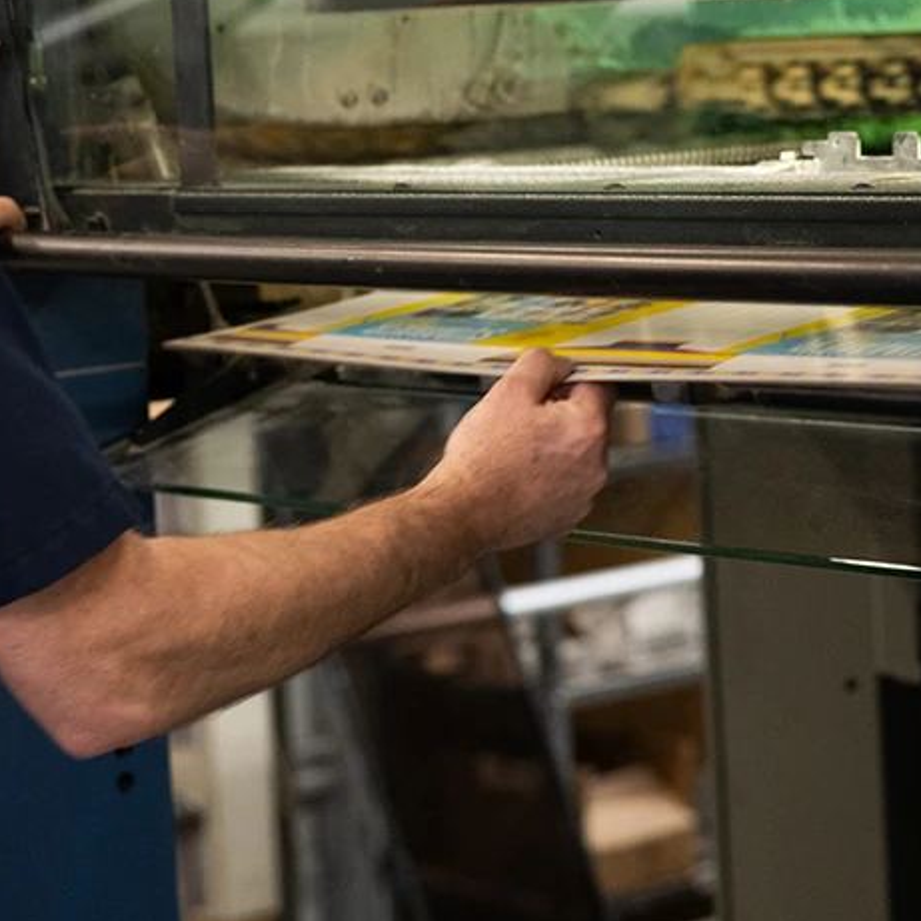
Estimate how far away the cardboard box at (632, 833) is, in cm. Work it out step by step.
Edges: (631, 766), (631, 899)
True span ≈ 18.7 cm
Span in the image = 899 − 766 = 133 px
Focal length ≈ 4040 px
Distance from the camera = focal length × true span / span in the image = 4040 × 18.7 / 133 = 568.0 cm
